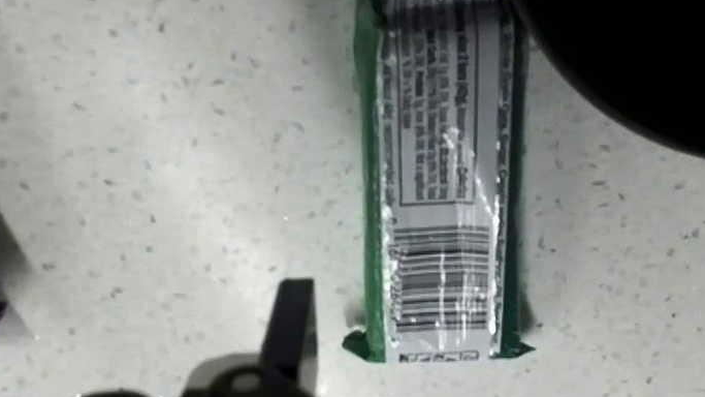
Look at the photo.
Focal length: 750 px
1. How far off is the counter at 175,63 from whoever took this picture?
Around 20.1 cm.
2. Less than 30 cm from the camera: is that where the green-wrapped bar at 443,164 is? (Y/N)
Y
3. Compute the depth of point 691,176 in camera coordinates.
Around 21.3 cm.
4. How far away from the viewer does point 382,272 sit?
Close to 20.1 cm.
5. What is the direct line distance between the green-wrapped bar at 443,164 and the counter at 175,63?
7.5 cm or so.
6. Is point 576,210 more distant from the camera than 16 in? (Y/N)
N
